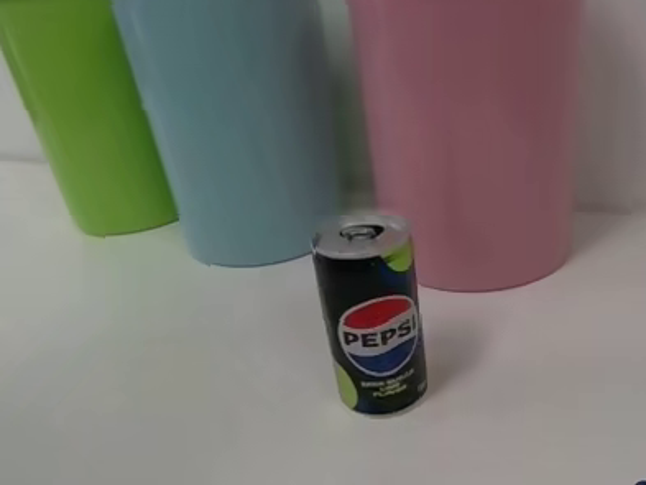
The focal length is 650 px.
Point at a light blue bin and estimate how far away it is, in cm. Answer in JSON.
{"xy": [234, 87], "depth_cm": 47.0}
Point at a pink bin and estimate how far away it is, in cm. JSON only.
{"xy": [469, 78], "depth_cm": 38.8}
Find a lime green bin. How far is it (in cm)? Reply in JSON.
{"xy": [66, 60], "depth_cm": 55.0}
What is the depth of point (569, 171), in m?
0.454
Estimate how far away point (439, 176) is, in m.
0.426
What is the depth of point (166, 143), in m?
0.508
